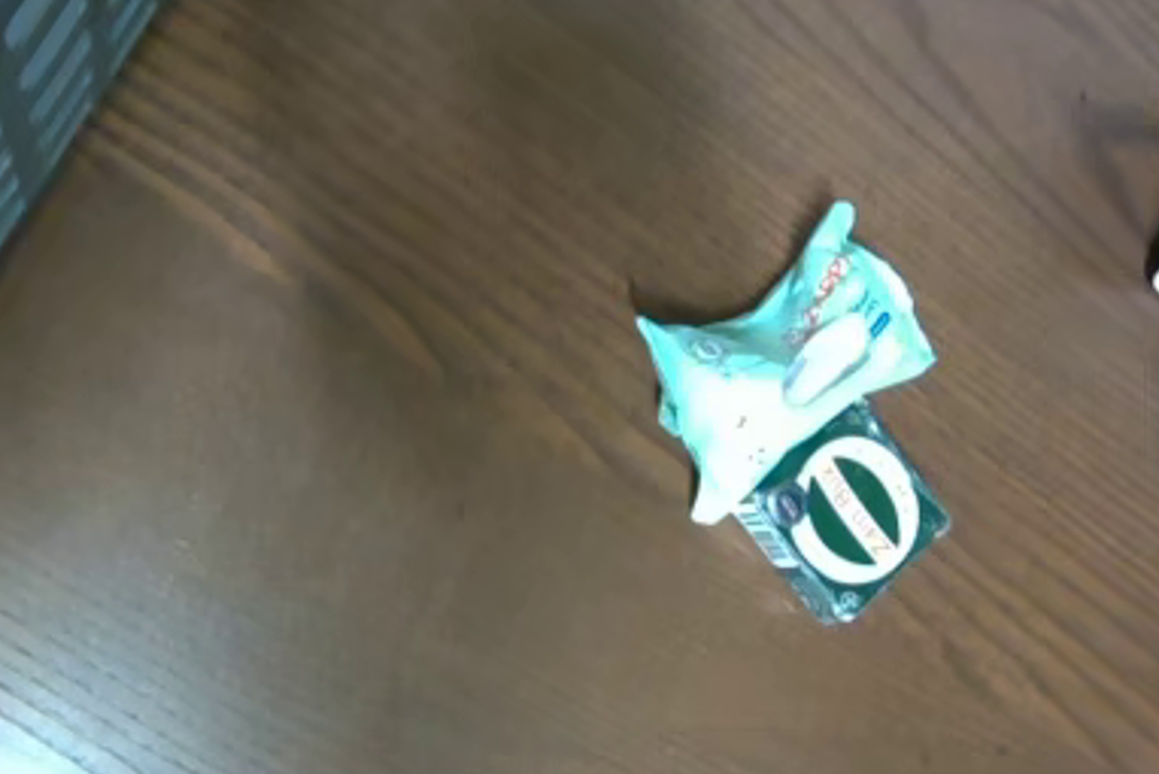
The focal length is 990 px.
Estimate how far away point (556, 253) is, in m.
0.37
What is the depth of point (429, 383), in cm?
36.1
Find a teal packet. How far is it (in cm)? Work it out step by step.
Pixel: (844, 514)
Endpoints: (780, 569), (910, 464)
Apparent size = sqrt((910 - 780)^2 + (569 - 464)^2) = 167 px
Actual size: about 6.7 cm
Distance from the camera = focal length * actual size / apparent size = 990 * 6.7 / 167 = 39.7 cm
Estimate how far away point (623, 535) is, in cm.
37.9
